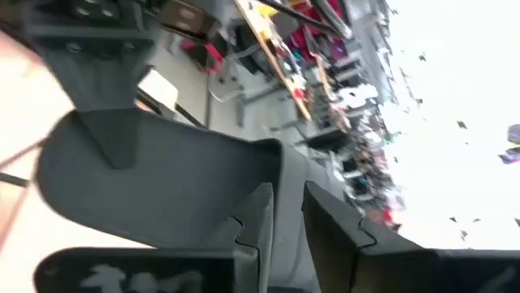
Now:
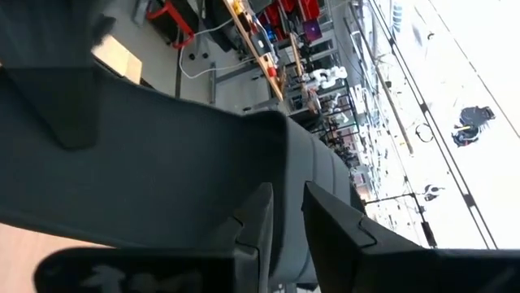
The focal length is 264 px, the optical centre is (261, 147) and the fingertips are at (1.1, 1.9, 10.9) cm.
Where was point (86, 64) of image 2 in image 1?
[131, 106]
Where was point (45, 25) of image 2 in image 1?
[104, 79]
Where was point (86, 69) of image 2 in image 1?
[130, 109]
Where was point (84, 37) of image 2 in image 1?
[130, 86]
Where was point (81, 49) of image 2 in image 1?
[128, 94]
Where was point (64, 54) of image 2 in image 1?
[116, 99]
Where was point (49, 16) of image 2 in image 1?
[107, 73]
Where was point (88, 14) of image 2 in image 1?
[133, 70]
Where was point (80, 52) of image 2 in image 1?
[127, 97]
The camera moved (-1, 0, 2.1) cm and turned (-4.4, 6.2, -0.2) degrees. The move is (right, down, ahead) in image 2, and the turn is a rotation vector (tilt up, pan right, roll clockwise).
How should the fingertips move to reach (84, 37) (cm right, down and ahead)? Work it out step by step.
Same point in image 1: (130, 86)
Lens distortion: small, but the point shifts too little to triangulate reliably
Estimated depth ≈ 11.8 cm
Right of the camera = (x - centre x) · depth / focal length = (84 - 261) · 11.8 / 264 = -7.9 cm
Down from the camera = (y - centre y) · depth / focal length = (37 - 147) · 11.8 / 264 = -4.9 cm
From the fingertips = (right, down, depth) - fingertips = (-7.9, -4.9, 11.8) - (1.1, 1.9, 10.9) = (-9.0, -6.8, 0.9) cm
Is that point where the fingertips would close? no
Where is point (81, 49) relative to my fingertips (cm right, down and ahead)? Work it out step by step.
Same point in image 1: (128, 94)
Lens distortion: small, but the point shifts too little to triangulate reliably
Estimated depth ≈ 11.8 cm
Right of the camera = (x - centre x) · depth / focal length = (81 - 261) · 11.8 / 264 = -8.0 cm
Down from the camera = (y - centre y) · depth / focal length = (49 - 147) · 11.8 / 264 = -4.4 cm
From the fingertips = (right, down, depth) - fingertips = (-8.0, -4.4, 11.8) - (1.1, 1.9, 10.9) = (-9.1, -6.3, 0.9) cm
Is that point where the fingertips would close? no
